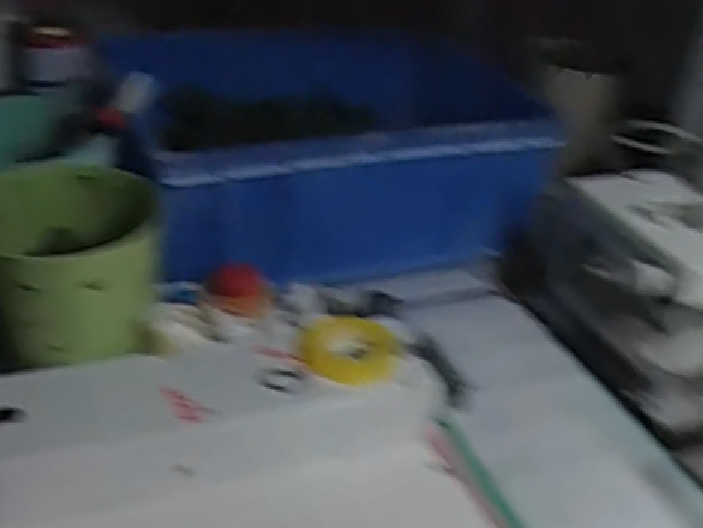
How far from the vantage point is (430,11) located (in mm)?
1276

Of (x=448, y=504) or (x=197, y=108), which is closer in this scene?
(x=448, y=504)

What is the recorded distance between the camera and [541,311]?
663 millimetres

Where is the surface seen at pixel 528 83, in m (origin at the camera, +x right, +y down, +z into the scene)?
(0.188, -0.192, 0.901)

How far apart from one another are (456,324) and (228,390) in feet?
0.658

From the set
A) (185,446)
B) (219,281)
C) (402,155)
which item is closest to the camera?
(185,446)

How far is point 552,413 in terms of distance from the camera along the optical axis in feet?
1.770

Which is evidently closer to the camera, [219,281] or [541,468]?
[541,468]

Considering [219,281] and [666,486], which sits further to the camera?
[219,281]

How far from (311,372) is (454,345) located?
0.130 m

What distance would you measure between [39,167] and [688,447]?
0.444 metres

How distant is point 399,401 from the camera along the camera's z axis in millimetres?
496

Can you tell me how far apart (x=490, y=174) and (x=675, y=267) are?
19.6 cm

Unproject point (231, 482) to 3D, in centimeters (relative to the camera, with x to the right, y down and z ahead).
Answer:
(-6.6, 12.0, 46.7)

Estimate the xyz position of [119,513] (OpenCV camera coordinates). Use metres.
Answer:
(-0.125, 0.134, 0.455)

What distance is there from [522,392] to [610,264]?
17.1 cm

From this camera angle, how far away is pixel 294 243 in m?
0.650

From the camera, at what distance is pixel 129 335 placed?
50.9cm

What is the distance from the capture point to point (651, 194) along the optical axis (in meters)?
0.591

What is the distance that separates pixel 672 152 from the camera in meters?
0.633

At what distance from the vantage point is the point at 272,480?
474mm

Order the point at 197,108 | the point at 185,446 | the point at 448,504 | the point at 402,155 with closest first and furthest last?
1. the point at 185,446
2. the point at 448,504
3. the point at 402,155
4. the point at 197,108

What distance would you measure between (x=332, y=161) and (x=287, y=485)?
0.234m
